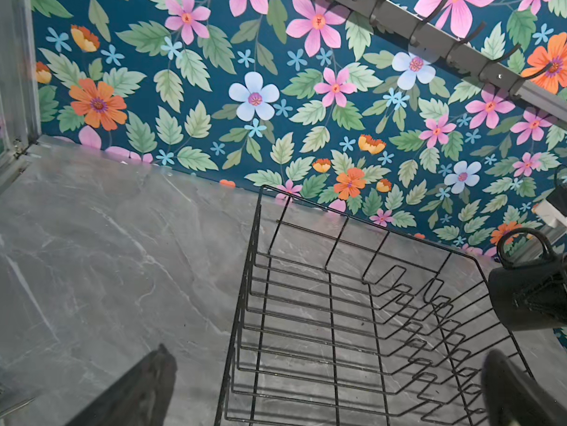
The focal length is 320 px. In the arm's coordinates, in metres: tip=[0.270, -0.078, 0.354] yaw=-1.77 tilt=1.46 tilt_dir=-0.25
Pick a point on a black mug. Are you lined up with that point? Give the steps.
Black mug: at (524, 294)
Where the gripper would land, going straight down: below the picture
Offset right in the picture ~ 0.331 m
Offset up in the picture ~ 0.215 m
Picture right, in the arm's axes = (cos(yaw), sin(yaw)) = (cos(-1.77), sin(-1.77)) = (-0.198, -0.980)
Picture up, in the arm's axes = (-sin(yaw), cos(yaw)) = (0.980, -0.198)
Move = offset right * picture right + offset up * picture up = 0.331 * (-0.198, -0.980) + 0.215 * (0.980, -0.198) = (0.145, -0.367) m
New position = tip + move = (0.270, -0.078) + (0.145, -0.367) = (0.415, -0.445) m
Length of the move = sqrt(0.145**2 + (-0.367)**2) = 0.395 m
Lined up (within 0.02 m)? 0.395 >= 0.02, so no
